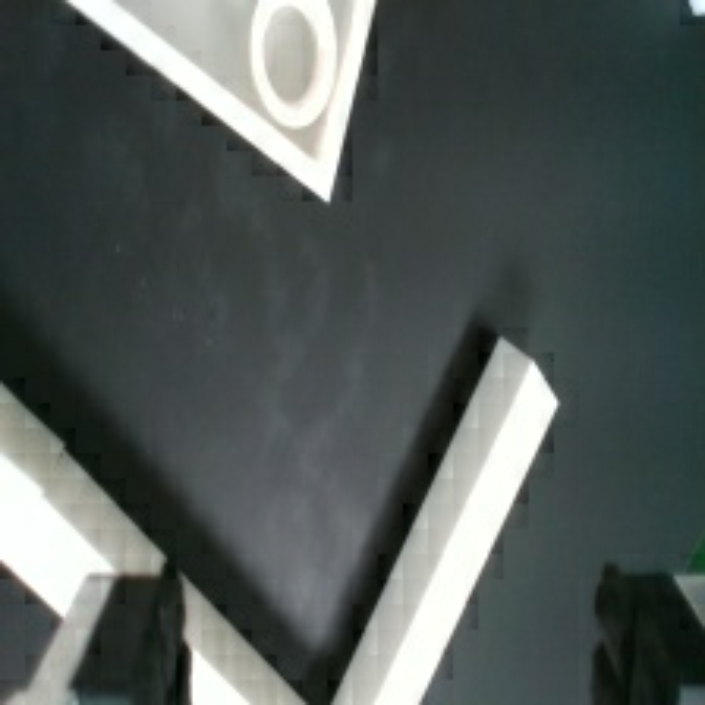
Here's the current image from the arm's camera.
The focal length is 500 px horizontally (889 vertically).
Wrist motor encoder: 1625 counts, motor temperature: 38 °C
**Question:** how far is the white bar seen at (473, 473) from point (461, 552) in real life
**Answer:** 0.9 in

**Question:** Does point (247, 118) fall at a range of less than 10 in from the camera?
**Answer:** Yes

**Question:** How far does the white bar seen at (473, 473) lie from the point of view of this shot?
**Answer:** 9.5 in

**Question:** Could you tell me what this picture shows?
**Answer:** Seen from above between two dark gripper fingers, a dark surface holds long white bars and a white-edged container with a white ring inside it.

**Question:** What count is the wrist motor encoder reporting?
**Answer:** The wrist motor encoder reports 1625 counts.

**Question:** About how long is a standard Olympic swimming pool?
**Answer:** 50 metres

**Question:** Taking 5 in as the threshold, is point (92, 174) beyond it from the camera?
**Answer:** Yes

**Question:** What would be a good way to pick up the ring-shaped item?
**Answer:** Grip it gently by its rim

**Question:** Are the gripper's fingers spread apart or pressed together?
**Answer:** Spread apart

